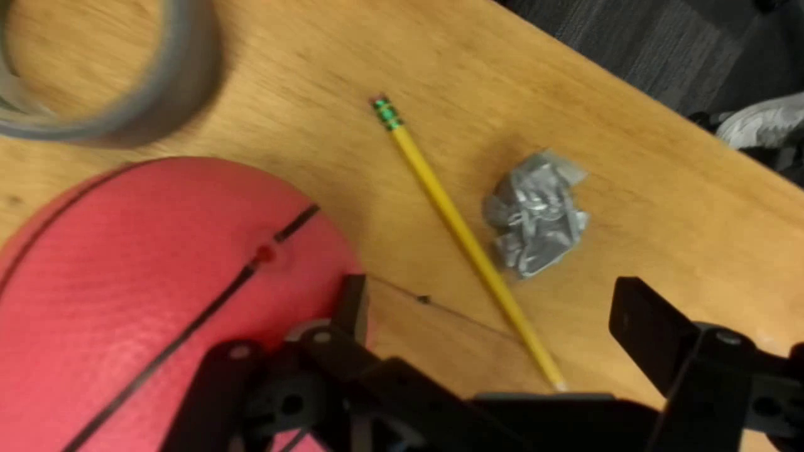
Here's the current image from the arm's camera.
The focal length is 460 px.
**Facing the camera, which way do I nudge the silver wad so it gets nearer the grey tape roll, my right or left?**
right

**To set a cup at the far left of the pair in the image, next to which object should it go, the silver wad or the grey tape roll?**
the grey tape roll

